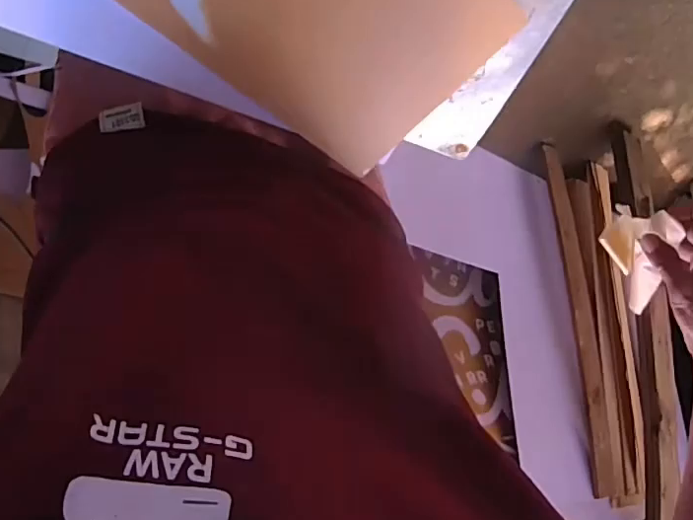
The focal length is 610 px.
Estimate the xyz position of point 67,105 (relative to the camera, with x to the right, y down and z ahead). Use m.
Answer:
(-0.262, -0.138, 0.511)

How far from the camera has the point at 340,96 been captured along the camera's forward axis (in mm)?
472

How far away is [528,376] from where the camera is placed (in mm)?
1282

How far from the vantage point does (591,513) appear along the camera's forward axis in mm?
1180

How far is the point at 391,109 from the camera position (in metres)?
0.492

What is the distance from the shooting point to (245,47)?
427 mm

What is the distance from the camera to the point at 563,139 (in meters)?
1.489

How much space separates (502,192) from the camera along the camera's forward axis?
1.496 m

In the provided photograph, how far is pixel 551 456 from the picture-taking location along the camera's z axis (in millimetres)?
1202

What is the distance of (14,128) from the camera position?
3.573 ft
